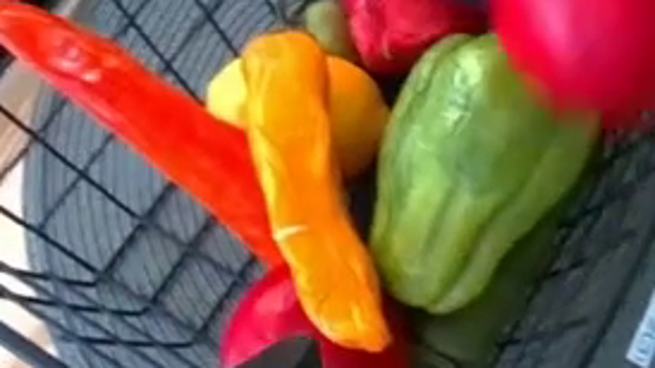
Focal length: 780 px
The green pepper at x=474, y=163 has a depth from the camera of 24.8 centimeters.
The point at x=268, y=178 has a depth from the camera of 26.9 centimeters.
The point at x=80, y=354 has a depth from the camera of 33.9 centimeters.
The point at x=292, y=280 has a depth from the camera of 27.3 centimeters.
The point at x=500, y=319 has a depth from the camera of 28.2 centimeters.
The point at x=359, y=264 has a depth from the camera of 25.2 centimeters.
